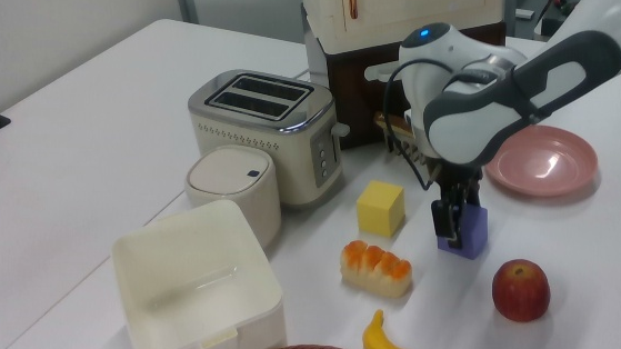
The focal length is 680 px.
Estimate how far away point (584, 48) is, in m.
0.675
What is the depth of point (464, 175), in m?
0.966
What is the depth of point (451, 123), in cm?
78.0
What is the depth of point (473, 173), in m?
0.976
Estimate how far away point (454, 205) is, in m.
0.995
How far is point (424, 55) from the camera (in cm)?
86.2
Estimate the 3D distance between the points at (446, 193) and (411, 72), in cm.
20.9
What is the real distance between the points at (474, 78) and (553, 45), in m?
0.134
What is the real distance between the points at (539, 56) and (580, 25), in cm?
5.3
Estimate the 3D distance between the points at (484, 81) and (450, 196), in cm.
23.5
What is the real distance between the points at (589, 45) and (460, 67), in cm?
21.9
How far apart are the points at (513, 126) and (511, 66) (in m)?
0.115
